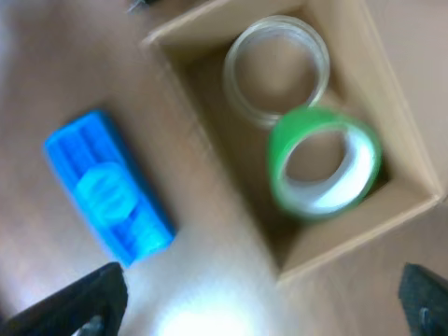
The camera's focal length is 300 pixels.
Operator: If this photo were mirrored left-to-right, would the green tape roll then appear to the left of the blue packet @ column 93, row 166?
A: no B: yes
Robot: B: yes
Operator: Is it wrong to say that the green tape roll sits left of the blue packet @ column 93, row 166 from the camera's point of view?
A: yes B: no
Robot: A: yes
Operator: Between saying the box @ column 446, row 70 is on the photo's right and saying it is on the photo's left, which is the mistake, the second or the first?
A: the second B: the first
Robot: A: the second
